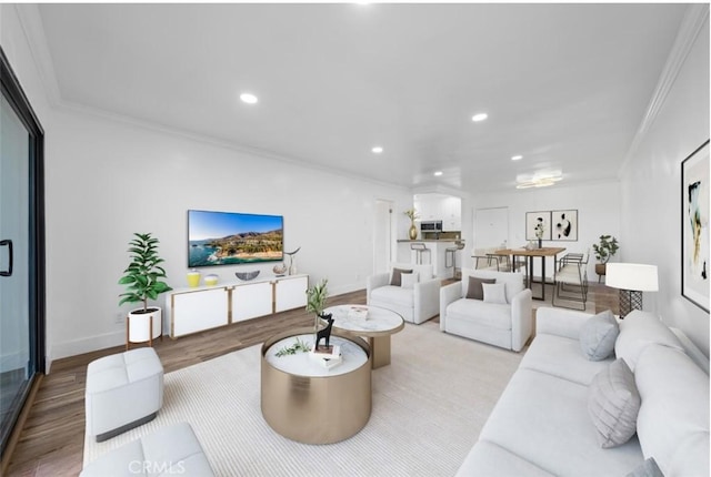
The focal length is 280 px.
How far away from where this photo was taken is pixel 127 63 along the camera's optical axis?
224 cm

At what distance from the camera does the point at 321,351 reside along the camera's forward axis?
6.58ft

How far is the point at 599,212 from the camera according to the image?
713cm

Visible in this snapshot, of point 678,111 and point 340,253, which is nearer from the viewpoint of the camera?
point 678,111

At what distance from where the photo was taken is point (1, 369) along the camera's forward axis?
1920mm

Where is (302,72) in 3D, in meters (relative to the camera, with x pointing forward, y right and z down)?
(2.34, -0.44, -1.37)

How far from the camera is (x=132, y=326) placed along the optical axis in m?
2.96

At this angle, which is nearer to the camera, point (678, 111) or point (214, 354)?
point (678, 111)

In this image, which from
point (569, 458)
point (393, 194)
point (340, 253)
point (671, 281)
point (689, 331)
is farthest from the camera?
point (393, 194)

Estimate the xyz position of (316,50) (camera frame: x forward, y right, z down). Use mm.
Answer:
(2049, -285, -1363)

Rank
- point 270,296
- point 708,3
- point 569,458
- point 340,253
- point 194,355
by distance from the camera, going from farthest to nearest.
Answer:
point 340,253
point 270,296
point 194,355
point 708,3
point 569,458

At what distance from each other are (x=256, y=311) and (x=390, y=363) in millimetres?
2265

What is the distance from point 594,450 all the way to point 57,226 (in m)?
4.53

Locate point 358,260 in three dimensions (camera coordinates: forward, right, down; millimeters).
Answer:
(6348, 62, 486)

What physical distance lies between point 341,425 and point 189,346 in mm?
2360

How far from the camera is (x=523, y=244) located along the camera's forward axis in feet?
27.3

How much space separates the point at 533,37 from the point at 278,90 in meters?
2.04

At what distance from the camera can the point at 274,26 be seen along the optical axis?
5.96 ft

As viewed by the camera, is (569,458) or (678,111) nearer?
(569,458)

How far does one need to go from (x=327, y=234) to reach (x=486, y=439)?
4630 millimetres

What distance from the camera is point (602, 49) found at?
6.61 feet

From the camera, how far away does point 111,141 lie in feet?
10.5

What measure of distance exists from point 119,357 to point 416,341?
2.84 m
